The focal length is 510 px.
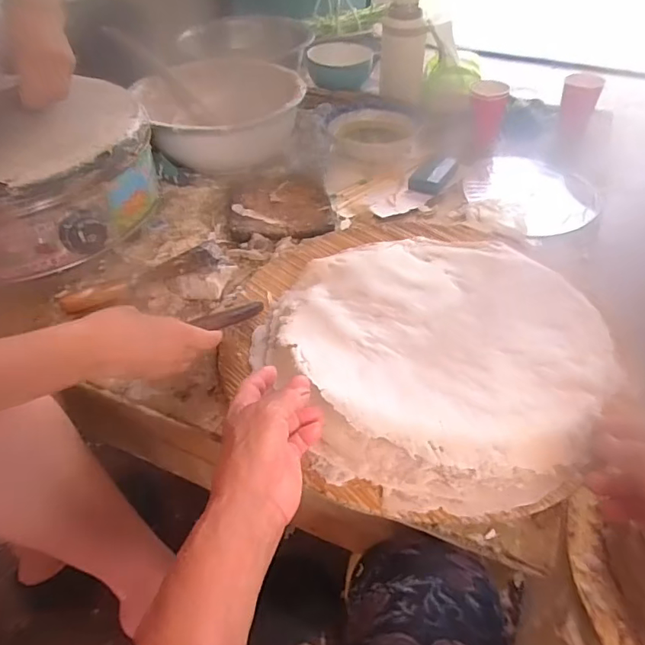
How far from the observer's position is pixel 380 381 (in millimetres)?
488

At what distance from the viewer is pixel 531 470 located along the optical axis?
1.409 feet

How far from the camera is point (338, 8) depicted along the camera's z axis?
200.3cm

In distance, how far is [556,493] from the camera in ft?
1.402

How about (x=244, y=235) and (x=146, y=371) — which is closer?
(x=146, y=371)

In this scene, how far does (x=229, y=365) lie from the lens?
53.9 cm

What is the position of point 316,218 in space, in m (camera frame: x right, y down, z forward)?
(-0.008, -0.152, 0.739)

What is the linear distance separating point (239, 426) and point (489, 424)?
0.230 meters

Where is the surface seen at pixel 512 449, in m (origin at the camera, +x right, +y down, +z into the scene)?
(0.162, 0.108, 0.432)

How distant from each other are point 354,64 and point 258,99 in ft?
1.002

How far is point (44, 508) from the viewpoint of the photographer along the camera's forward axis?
1.504ft

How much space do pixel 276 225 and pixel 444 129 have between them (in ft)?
1.243

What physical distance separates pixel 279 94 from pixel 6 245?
50.2 centimetres

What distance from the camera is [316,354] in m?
0.504

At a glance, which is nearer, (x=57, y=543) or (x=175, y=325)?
(x=175, y=325)

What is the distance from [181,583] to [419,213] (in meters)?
0.599

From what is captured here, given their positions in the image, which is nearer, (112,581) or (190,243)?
(112,581)

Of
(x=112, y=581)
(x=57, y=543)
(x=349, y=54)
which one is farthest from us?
(x=349, y=54)

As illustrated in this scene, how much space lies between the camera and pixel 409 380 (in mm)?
497

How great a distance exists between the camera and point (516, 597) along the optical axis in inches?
31.58

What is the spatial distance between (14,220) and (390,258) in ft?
1.409

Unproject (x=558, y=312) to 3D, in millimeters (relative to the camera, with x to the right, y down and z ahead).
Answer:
(260, -11, 557)

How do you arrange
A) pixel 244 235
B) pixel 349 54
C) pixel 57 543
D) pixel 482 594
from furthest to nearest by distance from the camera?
pixel 349 54
pixel 244 235
pixel 57 543
pixel 482 594
